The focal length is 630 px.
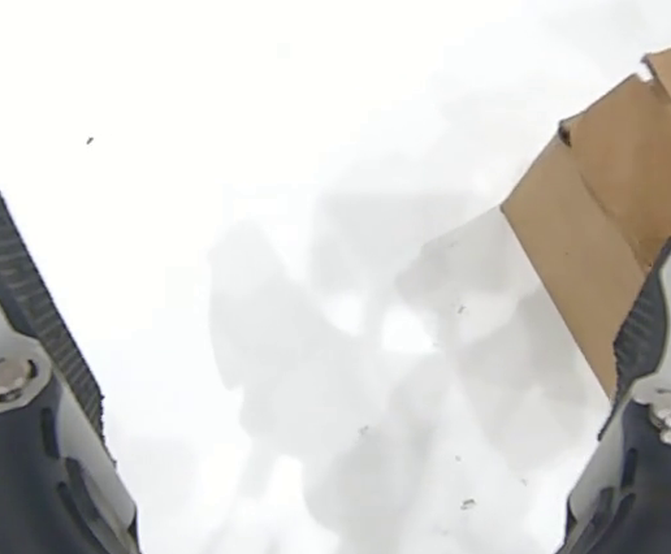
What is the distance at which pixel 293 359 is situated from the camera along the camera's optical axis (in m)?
0.223

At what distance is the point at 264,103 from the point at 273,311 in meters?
0.079

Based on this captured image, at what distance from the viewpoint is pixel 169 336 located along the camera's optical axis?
22.7 centimetres

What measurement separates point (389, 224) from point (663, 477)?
6.01 inches

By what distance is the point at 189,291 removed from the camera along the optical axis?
0.749ft

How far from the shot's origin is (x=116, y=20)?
24.4 cm

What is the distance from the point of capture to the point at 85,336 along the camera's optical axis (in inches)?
9.04

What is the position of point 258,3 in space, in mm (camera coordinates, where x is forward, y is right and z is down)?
(240, -31, -109)

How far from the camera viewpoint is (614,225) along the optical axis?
145 millimetres

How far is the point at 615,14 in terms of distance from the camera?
0.228 metres

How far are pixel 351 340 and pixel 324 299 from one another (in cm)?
1.7

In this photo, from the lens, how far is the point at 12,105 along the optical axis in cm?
24.4

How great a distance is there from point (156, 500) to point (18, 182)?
130mm

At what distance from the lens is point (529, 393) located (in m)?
0.215

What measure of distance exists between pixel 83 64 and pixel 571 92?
0.191 m

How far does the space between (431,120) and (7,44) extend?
6.97 inches

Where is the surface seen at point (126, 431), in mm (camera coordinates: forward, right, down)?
(224, -74, 54)

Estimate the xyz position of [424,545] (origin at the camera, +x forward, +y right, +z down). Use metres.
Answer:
(0.212, 0.029, 0.088)
